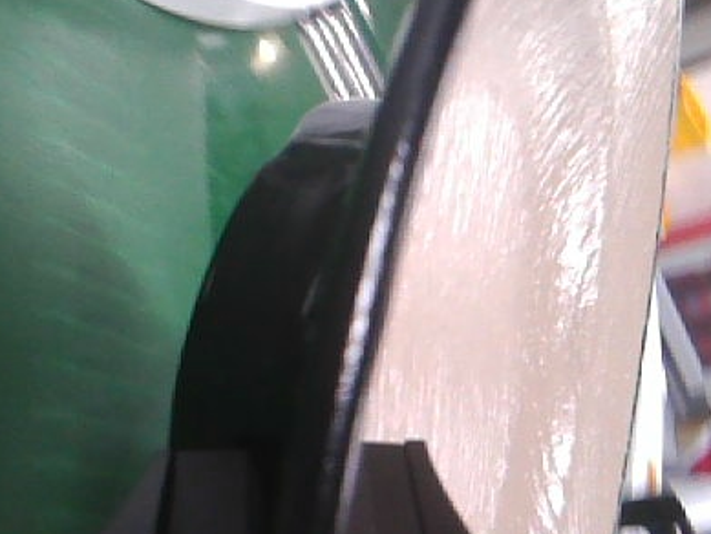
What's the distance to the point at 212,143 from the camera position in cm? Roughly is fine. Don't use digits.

Forty-eight centimetres

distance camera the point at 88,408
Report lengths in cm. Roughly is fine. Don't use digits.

Thirty-five centimetres

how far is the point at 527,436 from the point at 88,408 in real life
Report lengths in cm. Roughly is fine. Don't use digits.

Nineteen centimetres

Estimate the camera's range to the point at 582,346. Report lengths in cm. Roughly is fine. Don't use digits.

Twenty-five centimetres

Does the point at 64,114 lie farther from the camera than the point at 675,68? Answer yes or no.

Yes

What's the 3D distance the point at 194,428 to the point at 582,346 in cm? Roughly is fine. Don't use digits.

Sixteen centimetres

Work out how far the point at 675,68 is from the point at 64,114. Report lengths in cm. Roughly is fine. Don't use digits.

Twenty-five centimetres

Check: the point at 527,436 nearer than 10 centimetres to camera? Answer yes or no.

No

